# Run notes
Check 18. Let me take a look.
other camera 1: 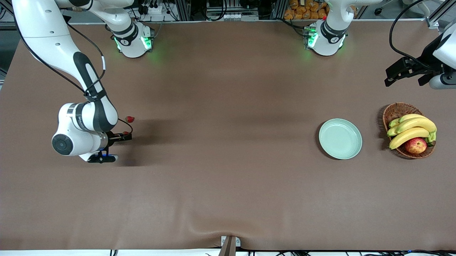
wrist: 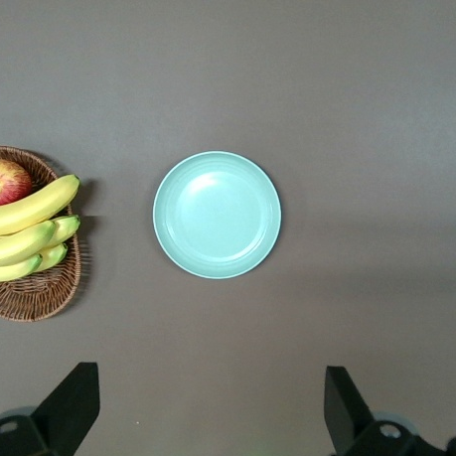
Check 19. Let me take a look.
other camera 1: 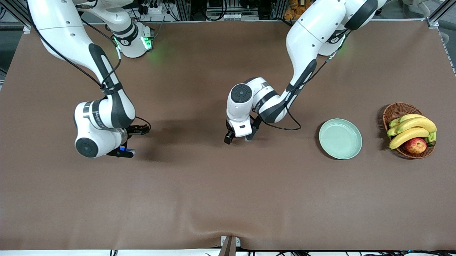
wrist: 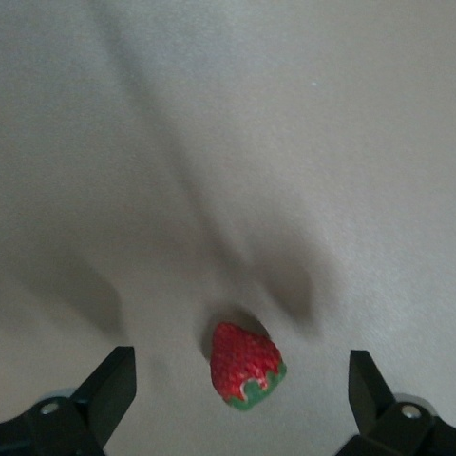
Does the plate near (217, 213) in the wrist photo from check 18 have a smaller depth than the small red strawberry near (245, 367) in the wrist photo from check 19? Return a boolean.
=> False
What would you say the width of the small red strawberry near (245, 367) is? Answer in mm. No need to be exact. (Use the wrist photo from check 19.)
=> 35 mm
